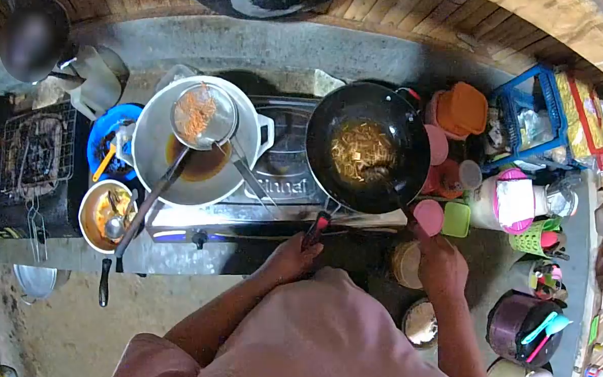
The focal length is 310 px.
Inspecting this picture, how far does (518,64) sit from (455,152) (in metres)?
0.383

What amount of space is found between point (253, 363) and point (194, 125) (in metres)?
0.520

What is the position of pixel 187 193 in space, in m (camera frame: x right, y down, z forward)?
(-0.264, 0.006, 0.688)

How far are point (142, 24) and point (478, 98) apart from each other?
0.955 metres

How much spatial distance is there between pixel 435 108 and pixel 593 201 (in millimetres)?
701

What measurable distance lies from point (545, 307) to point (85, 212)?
4.891 feet

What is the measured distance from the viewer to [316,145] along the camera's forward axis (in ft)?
2.239

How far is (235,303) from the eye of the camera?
1.647ft

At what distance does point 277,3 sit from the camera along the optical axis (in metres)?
0.443

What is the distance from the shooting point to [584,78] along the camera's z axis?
56.6 cm

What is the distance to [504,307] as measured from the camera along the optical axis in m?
0.889

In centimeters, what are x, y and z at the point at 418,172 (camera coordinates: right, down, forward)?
(27.7, -4.1, 71.0)

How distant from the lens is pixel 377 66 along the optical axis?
866 mm

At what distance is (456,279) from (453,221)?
480 millimetres

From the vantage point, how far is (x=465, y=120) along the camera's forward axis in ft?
2.755

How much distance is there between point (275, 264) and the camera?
0.570 m

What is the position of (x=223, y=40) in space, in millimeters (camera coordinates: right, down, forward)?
(-214, -385, 734)

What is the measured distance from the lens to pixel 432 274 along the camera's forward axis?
50.3cm
